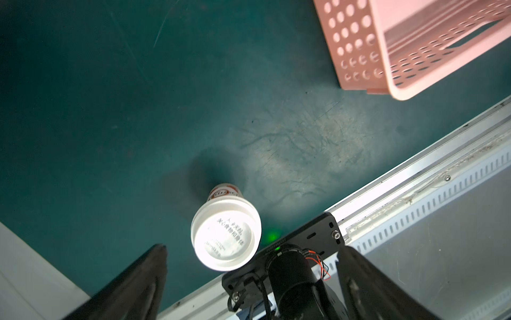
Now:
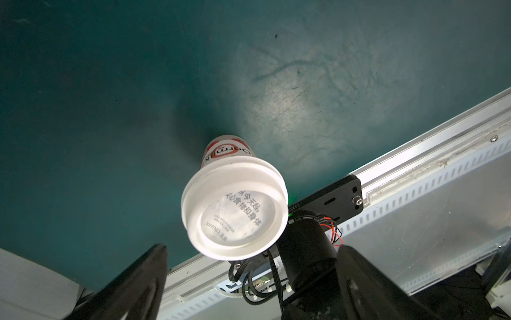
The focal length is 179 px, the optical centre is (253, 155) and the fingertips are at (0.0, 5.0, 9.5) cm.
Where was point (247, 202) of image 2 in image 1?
[233, 227]
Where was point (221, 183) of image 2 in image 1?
[214, 212]
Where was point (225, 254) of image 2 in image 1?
[220, 265]
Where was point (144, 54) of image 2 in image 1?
[174, 138]
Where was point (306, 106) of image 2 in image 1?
[279, 161]
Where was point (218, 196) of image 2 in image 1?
[212, 221]
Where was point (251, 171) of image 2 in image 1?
[230, 205]
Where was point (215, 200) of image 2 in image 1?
[211, 225]
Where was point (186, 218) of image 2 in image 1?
[192, 236]
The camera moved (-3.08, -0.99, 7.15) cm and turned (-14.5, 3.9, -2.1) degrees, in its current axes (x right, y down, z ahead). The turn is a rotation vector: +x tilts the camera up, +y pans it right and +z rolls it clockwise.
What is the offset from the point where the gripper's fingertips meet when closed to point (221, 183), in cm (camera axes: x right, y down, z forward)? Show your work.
Match in image 1: (214, 212)
Lens distortion: small, but non-square pixels can throw off triangulation
Depth ≈ 9.1 cm
Right of the camera = (x - centre x) * depth / focal length = (221 - 253) * 9.1 / 179 = -1.6 cm
Down from the camera = (y - centre y) * depth / focal length = (183 - 155) * 9.1 / 179 = 1.4 cm
Offset = (right, down, depth) - fingertips = (-1.6, 1.4, 9.1) - (0.0, 5.0, 9.5) = (-1.6, -3.6, -0.4) cm
Is that point where the fingertips would close? no
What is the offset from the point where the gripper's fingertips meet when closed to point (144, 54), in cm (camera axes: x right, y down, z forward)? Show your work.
Match in image 1: (174, 138)
Lens distortion: small, but non-square pixels can throw off triangulation
Depth ≈ 12.4 cm
Right of the camera ≈ -7.5 cm
Down from the camera ≈ -6.5 cm
Offset = (right, down, depth) - fingertips = (-7.5, -6.5, 12.4) - (0.0, 5.0, 9.5) = (-7.5, -11.5, 2.9) cm
Is that point where the fingertips would close? no
